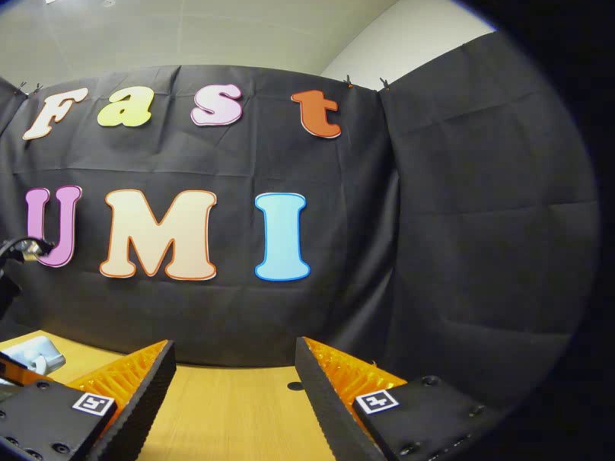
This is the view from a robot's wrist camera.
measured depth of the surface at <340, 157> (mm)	910
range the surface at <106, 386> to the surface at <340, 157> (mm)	964
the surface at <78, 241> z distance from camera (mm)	501
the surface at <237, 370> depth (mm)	648
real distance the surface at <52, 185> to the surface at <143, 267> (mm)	498
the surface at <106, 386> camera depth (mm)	60
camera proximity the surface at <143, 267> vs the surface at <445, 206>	surface at <143, 267>
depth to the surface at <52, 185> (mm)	468
